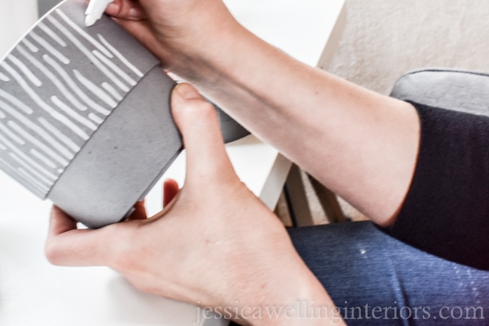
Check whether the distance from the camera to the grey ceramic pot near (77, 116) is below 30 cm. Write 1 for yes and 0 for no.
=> 0
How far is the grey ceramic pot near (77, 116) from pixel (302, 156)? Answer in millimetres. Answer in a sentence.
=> In the real scene, the grey ceramic pot near (77, 116) and pixel (302, 156) are separated by 245 mm, point to point.
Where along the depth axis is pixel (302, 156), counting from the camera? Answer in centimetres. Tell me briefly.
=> The distance from the camera to pixel (302, 156) is 67.2 cm.
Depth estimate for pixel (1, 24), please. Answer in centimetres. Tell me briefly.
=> The distance between the lens and pixel (1, 24) is 70.2 cm.
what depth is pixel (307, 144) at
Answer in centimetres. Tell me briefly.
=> Pixel (307, 144) appears at a camera distance of 66.7 cm.
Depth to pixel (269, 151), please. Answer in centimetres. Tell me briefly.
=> The camera sees pixel (269, 151) at a depth of 68.6 cm.
